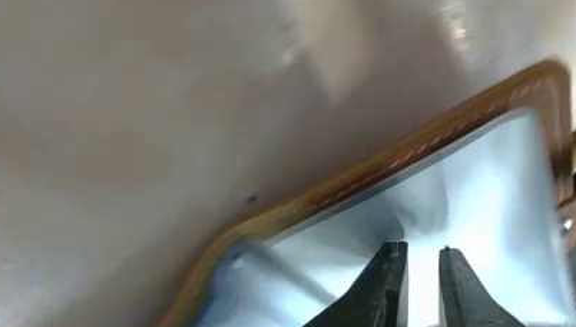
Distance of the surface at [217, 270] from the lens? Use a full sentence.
From the lens, the surface at [217, 270] is about 13 centimetres away.
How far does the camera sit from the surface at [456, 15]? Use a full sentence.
Looking through the camera, the surface at [456, 15] is about 13 centimetres away.
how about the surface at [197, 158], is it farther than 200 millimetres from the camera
No.
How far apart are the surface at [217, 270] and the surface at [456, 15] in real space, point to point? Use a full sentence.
The distance from the surface at [217, 270] to the surface at [456, 15] is 7 centimetres.
